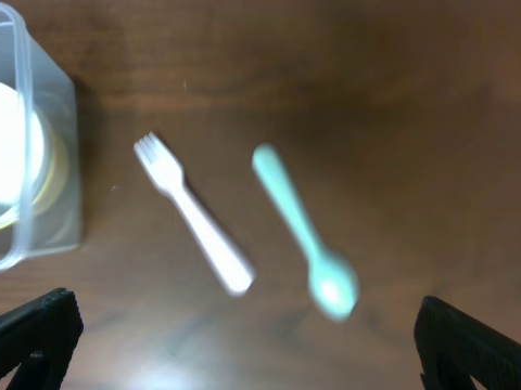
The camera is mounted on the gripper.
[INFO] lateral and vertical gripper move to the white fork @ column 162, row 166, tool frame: 0.074 meters to the left / 0.039 meters down
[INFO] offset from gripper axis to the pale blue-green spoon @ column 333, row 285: 0.075 meters to the right / 0.121 meters down
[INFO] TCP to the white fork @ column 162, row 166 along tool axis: 0.228 meters
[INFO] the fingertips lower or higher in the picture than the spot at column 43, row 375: higher
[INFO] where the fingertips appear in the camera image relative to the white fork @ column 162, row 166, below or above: below
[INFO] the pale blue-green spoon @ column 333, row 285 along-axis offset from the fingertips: 0.164 meters
